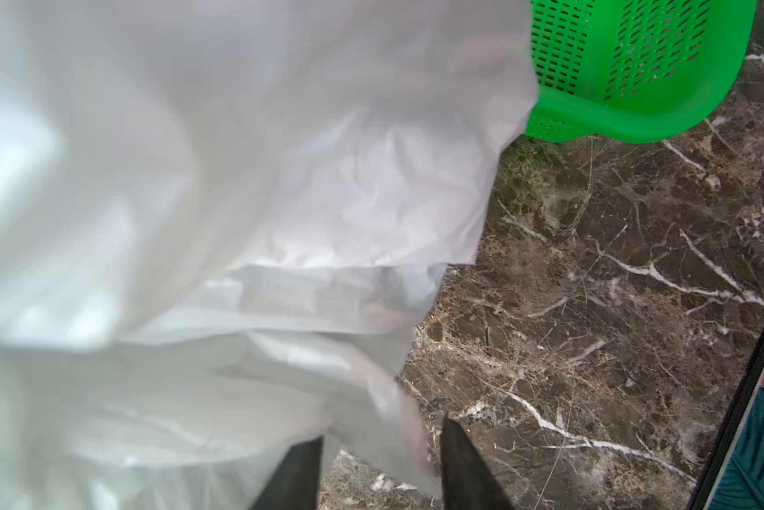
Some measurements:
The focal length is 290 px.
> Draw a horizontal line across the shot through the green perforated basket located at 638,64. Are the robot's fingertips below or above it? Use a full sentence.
In the shot, the robot's fingertips are below the green perforated basket located at 638,64.
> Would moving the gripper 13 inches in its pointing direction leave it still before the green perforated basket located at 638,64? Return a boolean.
False
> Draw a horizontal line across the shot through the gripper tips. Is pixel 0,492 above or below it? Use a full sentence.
Pixel 0,492 appears below the gripper tips in the shot.
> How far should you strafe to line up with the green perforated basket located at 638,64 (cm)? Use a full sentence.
The lateral move that lines the hand up with the green perforated basket located at 638,64 is 21.7 centimeters right.
